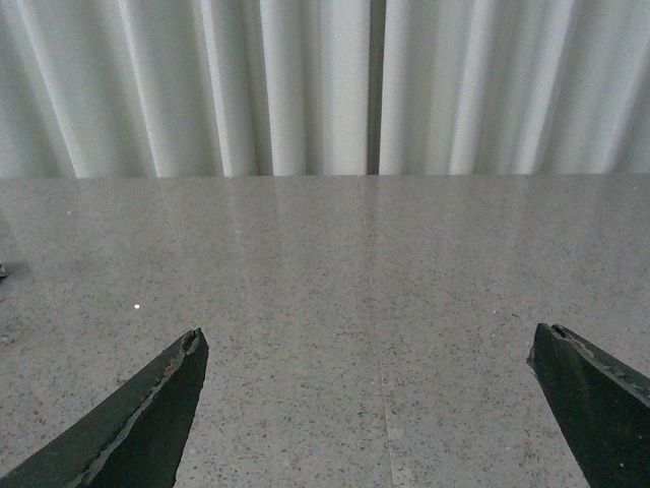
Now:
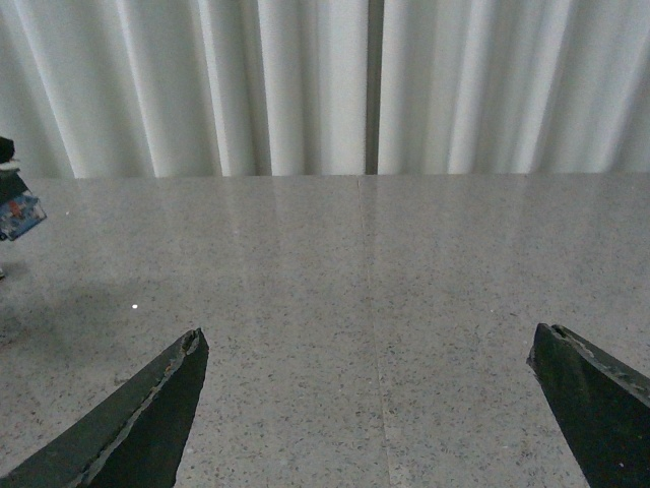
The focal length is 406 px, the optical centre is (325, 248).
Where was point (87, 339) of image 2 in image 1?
[90, 338]
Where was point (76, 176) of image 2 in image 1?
[78, 176]
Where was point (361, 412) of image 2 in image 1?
[363, 412]
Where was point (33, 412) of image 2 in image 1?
[35, 412]
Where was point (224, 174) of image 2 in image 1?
[226, 174]
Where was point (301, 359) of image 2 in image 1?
[303, 359]
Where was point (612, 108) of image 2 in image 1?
[614, 109]
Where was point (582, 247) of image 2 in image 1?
[584, 248]
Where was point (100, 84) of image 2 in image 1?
[101, 84]
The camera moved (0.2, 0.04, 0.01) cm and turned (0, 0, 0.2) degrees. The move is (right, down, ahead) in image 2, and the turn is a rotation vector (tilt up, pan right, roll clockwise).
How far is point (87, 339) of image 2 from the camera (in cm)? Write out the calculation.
Same point in image 1: (90, 338)
Lens distortion: small
Without the rotation = (90, 338) rotated by (0, 0, -0.2) degrees = (90, 339)
Shift in x = 90 − 87 = 3 px, too small to triangulate
Depth by eye ≈ 33.6 cm
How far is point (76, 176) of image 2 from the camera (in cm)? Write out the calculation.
Same point in image 1: (78, 176)
Lens distortion: small
Without the rotation = (78, 176) rotated by (0, 0, -0.2) degrees = (78, 177)
Shift in x = 78 − 76 = 2 px, too small to triangulate
Depth by eye ≈ 68.3 cm
